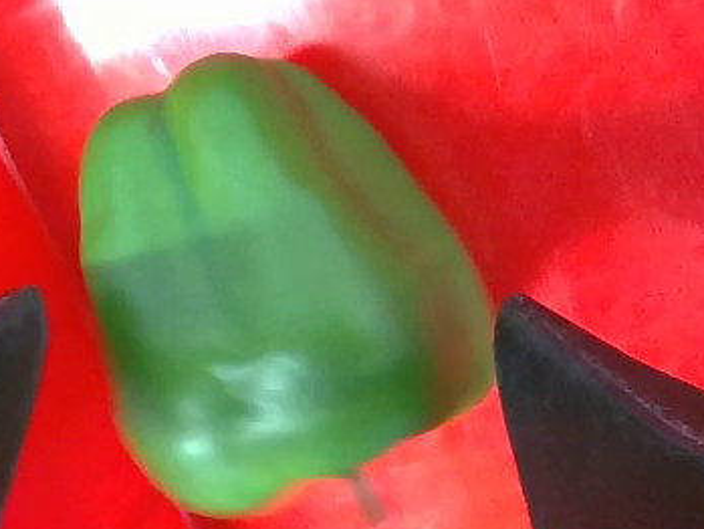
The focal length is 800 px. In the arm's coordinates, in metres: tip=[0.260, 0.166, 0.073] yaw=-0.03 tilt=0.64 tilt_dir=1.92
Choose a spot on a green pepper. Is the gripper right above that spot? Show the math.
Green pepper: at (291, 299)
Spot straight below the gripper: (264, 314)
Offset right in the image ≈ 0.006 m
Offset up in the image ≈ 0.004 m
Image right, in the arm's axes = (cos(yaw), sin(yaw)) = (cos(-0.03), sin(-0.03)) = (1.000, -0.030)
Image up, in the arm's axes = (-sin(yaw), cos(yaw)) = (0.030, 1.000)
Move = offset right * image right + offset up * image up = 0.006 * (1.000, -0.030) + 0.004 * (0.030, 1.000) = (0.006, 0.004) m
New position = tip + move = (0.260, 0.166) + (0.006, 0.004) = (0.266, 0.170) m
Distance to move = sqrt(0.006^2 + 0.004^2) = 0.007 m
Lined up (within 0.02 m)? 0.007 < 0.02, so yes
